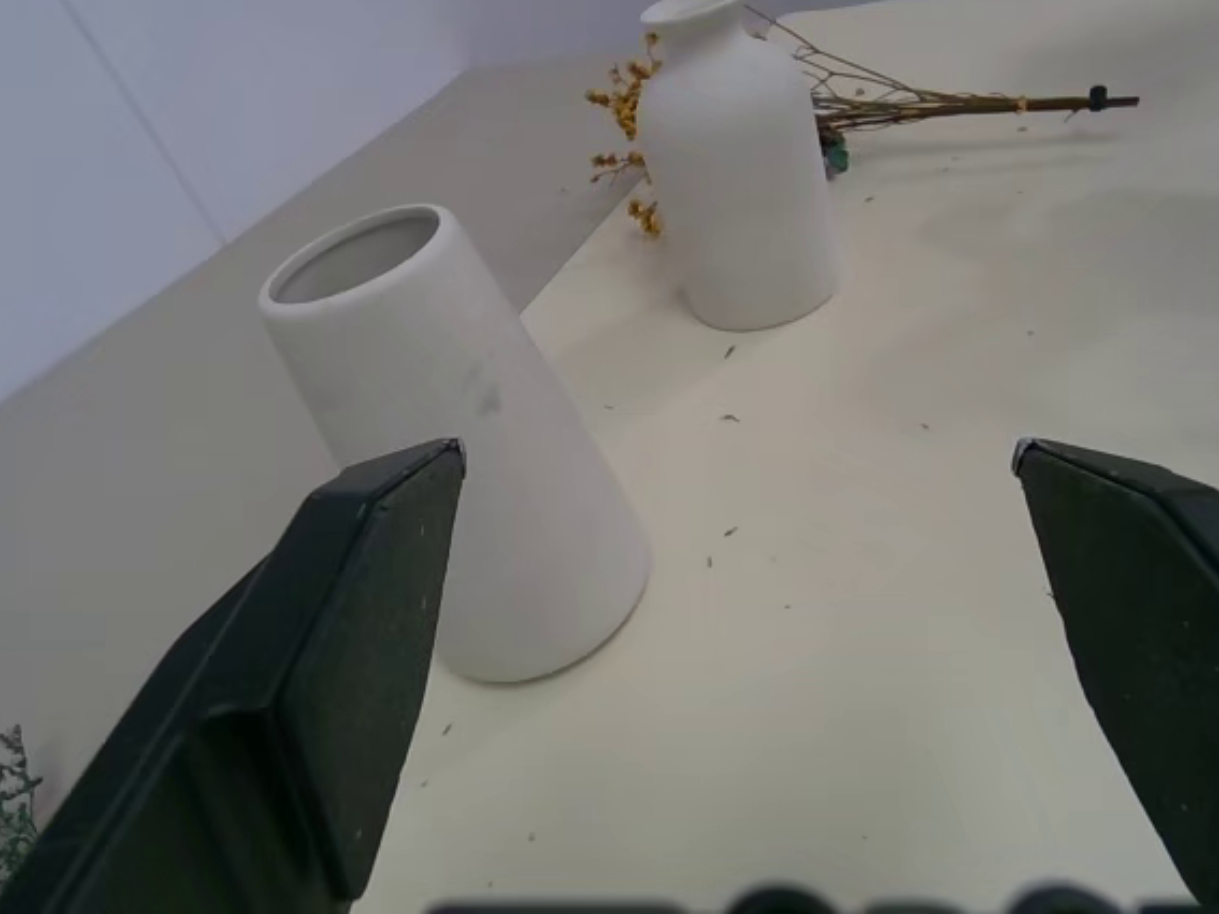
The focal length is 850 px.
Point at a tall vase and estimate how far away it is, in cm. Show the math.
Location: (725, 112)
Edges: (650, 172), (816, 139)
Apparent size = √((816 − 650)² + (172 − 139)²) = 169 px
Physical size ≈ 7.3 cm
Depth = focal length × physical size ÷ apparent size = 850 × 7.3 ÷ 169 = 36.7 cm
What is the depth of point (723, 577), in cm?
28.4
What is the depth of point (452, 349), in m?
0.216
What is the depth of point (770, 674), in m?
0.250
